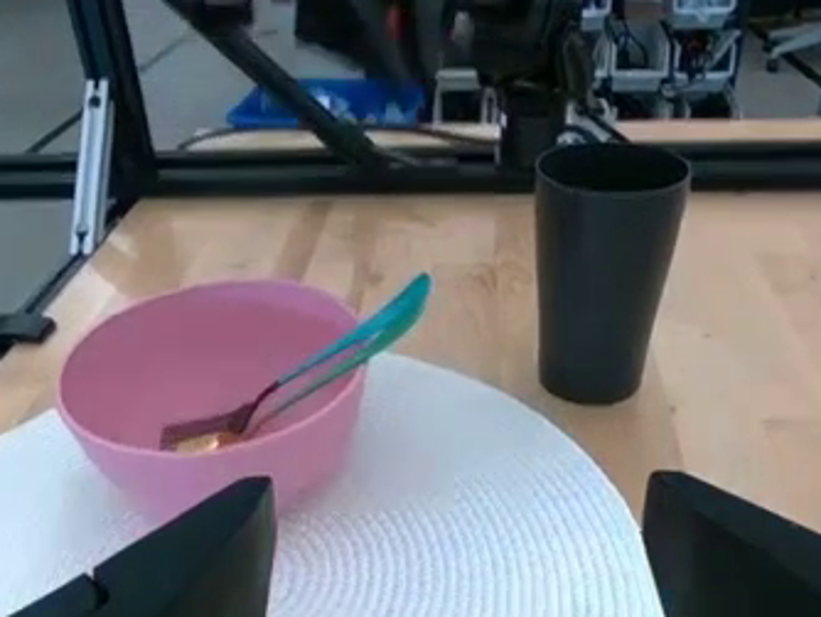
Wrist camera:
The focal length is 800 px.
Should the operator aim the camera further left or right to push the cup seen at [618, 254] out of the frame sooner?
left
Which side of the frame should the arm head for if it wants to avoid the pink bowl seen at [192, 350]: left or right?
right
